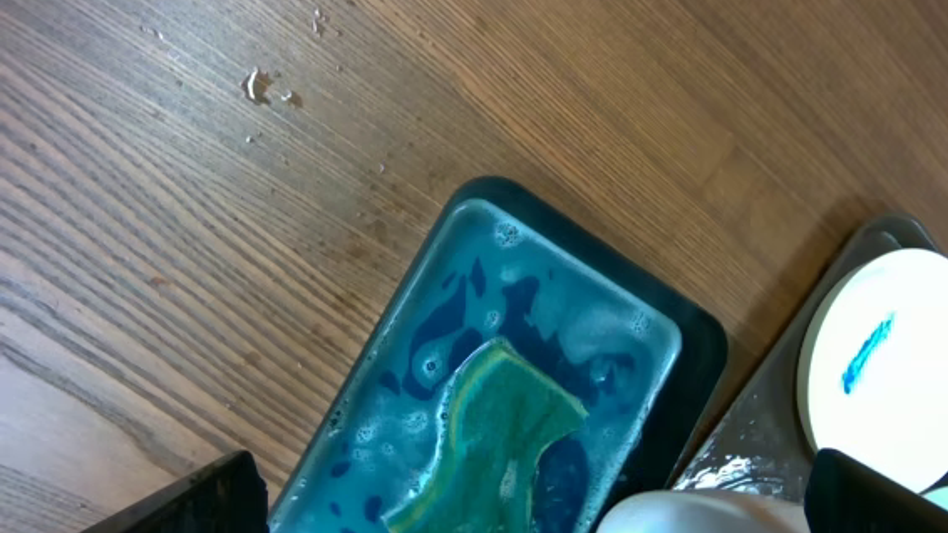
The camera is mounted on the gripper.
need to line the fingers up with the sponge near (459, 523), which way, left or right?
left
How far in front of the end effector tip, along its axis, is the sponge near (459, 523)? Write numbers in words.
fourteen centimetres
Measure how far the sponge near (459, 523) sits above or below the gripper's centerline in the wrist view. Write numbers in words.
down by eighteen centimetres
